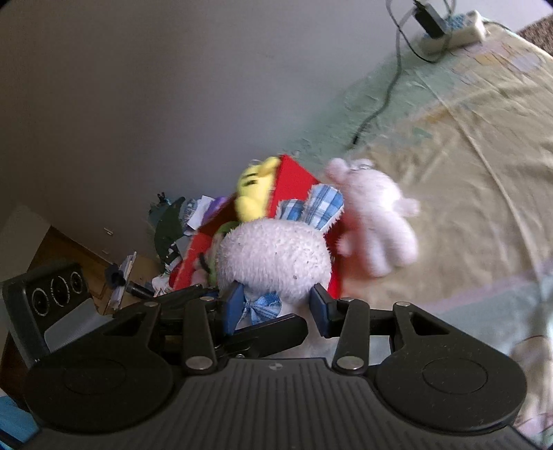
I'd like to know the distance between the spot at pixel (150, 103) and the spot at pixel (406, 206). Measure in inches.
The distance separating the spot at pixel (150, 103) and the spot at pixel (406, 206) is roughly 34.3 in.
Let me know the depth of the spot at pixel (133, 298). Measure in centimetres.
The distance from the camera to the spot at pixel (133, 298) is 115.7 cm.
